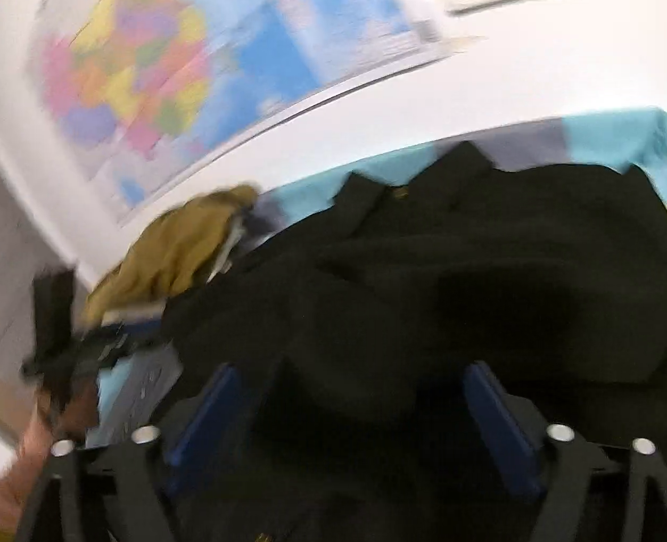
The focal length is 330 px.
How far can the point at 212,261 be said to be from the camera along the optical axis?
0.412 metres

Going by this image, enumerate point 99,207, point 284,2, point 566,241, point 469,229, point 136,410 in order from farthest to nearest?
point 99,207, point 136,410, point 284,2, point 469,229, point 566,241

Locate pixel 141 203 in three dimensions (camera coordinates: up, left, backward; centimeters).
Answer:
(16.8, 47.0, -69.2)

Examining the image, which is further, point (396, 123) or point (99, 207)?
point (99, 207)

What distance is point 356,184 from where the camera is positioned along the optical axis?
0.346m

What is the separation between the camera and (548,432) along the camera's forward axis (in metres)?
0.061

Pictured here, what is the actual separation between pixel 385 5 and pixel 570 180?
0.850ft

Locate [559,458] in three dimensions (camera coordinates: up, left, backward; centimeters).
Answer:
(-4.2, -5.0, -5.1)

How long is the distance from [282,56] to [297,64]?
0.023 metres

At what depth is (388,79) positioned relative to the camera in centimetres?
33.0

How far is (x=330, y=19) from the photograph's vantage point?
0.968 feet

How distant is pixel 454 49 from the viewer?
0.902 feet

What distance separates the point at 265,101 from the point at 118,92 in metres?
0.341

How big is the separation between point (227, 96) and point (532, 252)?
44.0 cm

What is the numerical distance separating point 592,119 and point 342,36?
29.5cm

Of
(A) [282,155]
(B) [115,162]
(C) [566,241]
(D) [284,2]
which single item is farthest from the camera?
(B) [115,162]

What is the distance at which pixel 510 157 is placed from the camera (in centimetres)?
31.8

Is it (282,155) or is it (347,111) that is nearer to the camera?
(347,111)

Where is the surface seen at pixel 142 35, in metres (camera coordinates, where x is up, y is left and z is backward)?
(0.381, 0.314, -0.360)

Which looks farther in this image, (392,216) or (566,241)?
(392,216)

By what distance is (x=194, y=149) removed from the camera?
1.684 feet

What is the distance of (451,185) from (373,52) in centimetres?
18.3

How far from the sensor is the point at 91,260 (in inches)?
45.69
